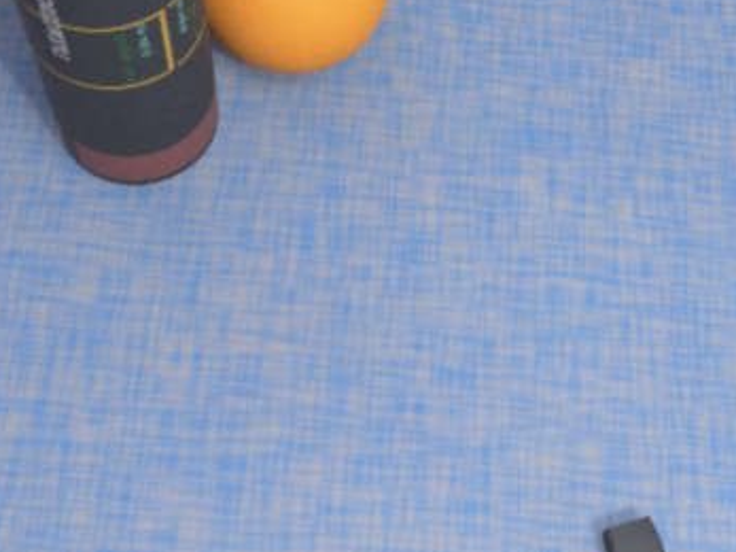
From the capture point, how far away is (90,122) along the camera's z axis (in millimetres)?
433

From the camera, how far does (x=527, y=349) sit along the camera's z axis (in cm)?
45.9

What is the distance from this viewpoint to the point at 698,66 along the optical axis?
503mm

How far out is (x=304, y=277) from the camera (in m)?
0.466
